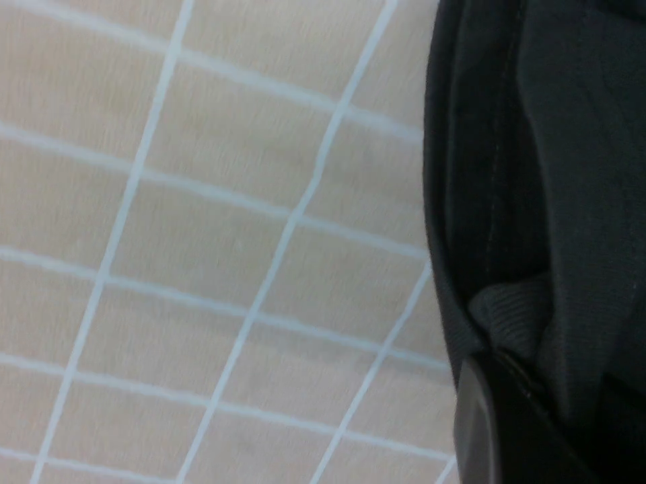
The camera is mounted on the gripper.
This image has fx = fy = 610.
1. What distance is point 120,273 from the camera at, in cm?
It's 18.0 cm away.
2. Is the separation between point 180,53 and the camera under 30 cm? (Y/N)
Y
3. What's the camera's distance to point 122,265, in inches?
Approximately 7.0 in.
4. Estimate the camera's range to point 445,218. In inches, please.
Estimated at 6.6 in.
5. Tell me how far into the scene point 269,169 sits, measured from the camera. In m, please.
Maybe 0.175 m.
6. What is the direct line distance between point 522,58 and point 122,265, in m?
Best guess: 0.125 m.
